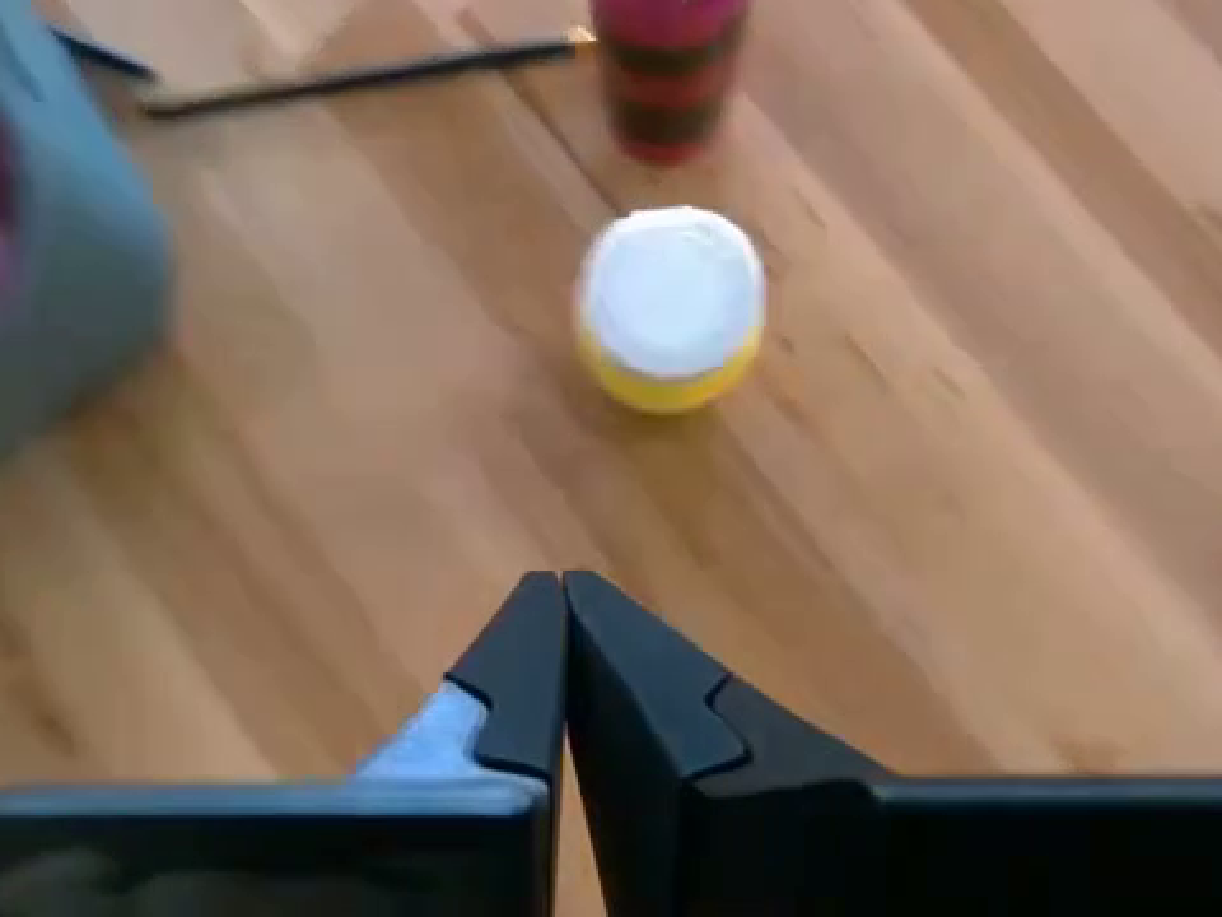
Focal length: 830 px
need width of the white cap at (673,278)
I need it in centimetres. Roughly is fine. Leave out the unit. 3
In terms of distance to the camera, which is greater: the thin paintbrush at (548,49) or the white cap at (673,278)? thin paintbrush
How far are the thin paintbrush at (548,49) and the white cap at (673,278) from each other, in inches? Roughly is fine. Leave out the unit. 5
